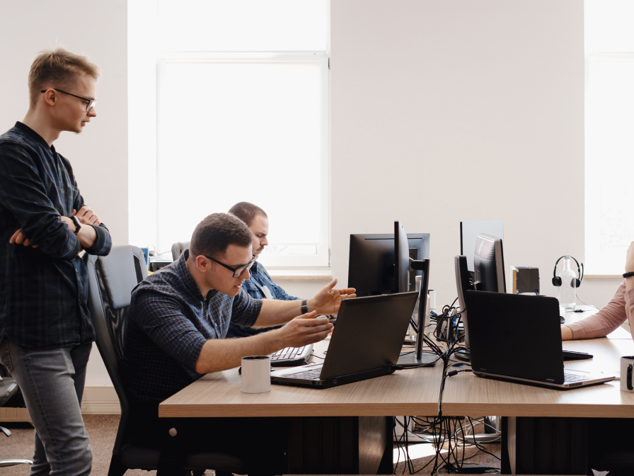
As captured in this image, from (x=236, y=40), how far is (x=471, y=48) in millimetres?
1559

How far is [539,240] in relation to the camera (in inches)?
154

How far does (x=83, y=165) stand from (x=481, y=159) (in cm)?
241

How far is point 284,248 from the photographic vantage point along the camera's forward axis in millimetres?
4411

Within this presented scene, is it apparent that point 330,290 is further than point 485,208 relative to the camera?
No

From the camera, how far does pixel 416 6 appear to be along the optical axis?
3946mm

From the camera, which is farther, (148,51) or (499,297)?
(148,51)

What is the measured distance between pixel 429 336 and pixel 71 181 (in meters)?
1.46

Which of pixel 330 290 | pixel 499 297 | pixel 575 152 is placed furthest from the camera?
pixel 575 152

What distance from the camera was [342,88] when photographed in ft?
13.1

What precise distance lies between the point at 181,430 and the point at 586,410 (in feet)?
3.32

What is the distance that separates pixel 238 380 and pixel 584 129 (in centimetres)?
294

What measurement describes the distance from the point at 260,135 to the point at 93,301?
2.67 meters

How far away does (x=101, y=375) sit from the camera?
4051mm

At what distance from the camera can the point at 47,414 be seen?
5.70 ft

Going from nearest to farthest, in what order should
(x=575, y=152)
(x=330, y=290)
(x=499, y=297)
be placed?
(x=499, y=297) → (x=330, y=290) → (x=575, y=152)

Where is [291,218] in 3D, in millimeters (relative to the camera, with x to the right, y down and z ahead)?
(-164, -130, 4403)

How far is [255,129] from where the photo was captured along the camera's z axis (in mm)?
4398

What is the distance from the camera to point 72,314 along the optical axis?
5.95 feet

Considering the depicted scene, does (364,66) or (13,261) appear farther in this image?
(364,66)

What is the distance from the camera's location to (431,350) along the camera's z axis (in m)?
2.20

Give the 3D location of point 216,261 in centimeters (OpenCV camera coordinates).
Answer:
(-28, 7, 184)

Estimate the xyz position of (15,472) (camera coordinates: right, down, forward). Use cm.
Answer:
(-136, 106, 306)
